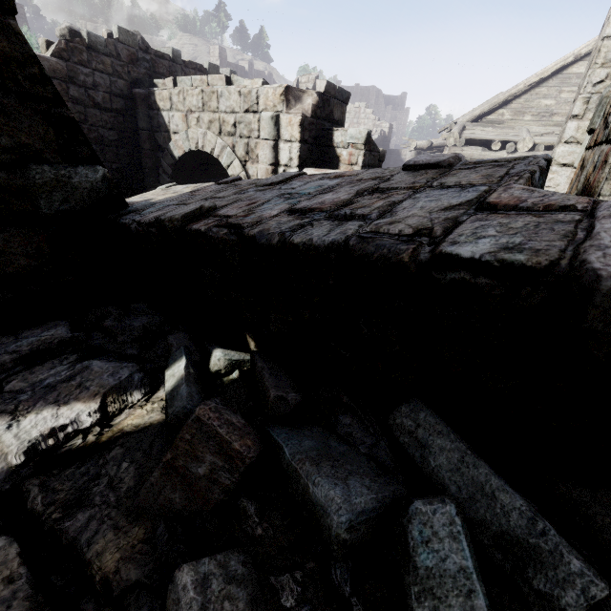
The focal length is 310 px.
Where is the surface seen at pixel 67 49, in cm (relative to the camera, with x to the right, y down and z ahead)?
(-547, -589, 702)

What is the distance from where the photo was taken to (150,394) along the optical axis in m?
2.04

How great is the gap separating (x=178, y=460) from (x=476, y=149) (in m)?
12.7

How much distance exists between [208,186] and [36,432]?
2.76m

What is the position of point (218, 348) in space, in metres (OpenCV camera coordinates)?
(-0.61, 0.30, 2.13)

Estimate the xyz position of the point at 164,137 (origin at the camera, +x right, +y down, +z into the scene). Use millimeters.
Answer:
(-3929, -4675, 8523)

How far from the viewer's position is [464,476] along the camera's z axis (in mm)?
1010

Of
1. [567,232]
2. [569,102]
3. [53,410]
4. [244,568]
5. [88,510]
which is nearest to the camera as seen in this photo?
[567,232]

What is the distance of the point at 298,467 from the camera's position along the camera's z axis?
1.16 meters

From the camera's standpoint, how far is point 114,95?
808cm

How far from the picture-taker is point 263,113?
6.47 metres

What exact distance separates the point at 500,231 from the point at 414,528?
0.89m

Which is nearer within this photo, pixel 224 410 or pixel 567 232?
pixel 567 232

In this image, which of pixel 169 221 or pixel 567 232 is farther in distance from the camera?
pixel 169 221

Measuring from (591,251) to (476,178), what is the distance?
3.01 feet

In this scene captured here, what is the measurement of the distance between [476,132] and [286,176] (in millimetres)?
11883

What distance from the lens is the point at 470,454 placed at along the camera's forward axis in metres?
1.04

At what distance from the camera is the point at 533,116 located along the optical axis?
1138 centimetres

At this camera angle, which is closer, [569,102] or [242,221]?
[242,221]

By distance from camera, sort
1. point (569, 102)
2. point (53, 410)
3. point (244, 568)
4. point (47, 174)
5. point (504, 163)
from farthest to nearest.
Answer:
point (569, 102)
point (47, 174)
point (53, 410)
point (504, 163)
point (244, 568)

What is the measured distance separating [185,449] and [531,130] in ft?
49.3

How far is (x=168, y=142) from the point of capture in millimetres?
8508

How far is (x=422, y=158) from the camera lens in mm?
1927
